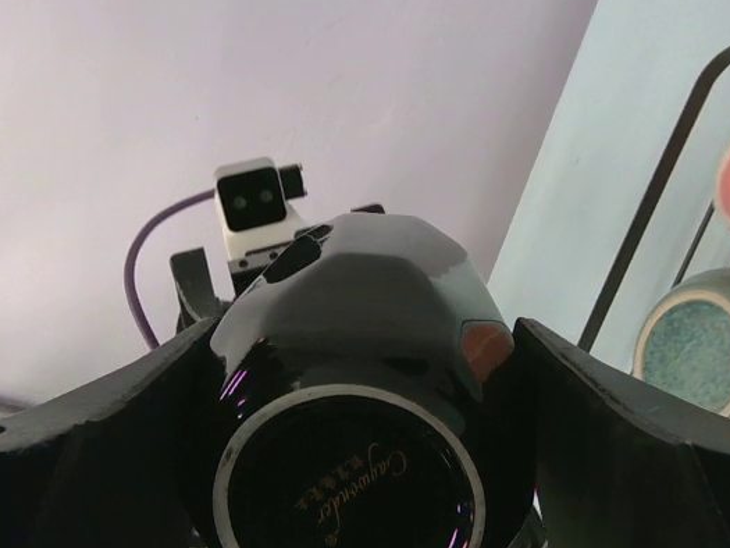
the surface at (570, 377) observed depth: 98 mm
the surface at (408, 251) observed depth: 119 mm
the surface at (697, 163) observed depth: 429 mm
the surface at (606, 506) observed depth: 83 mm
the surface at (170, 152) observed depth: 745 mm
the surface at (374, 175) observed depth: 782 mm
